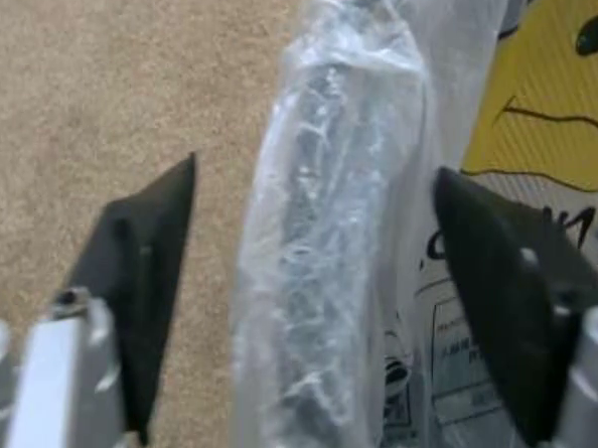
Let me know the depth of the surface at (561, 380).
About 0.086m.
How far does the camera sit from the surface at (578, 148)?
About 0.187m.
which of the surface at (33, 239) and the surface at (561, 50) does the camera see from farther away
The surface at (33, 239).
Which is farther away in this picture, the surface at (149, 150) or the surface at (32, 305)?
The surface at (149, 150).
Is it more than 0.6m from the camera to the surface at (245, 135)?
Nope.
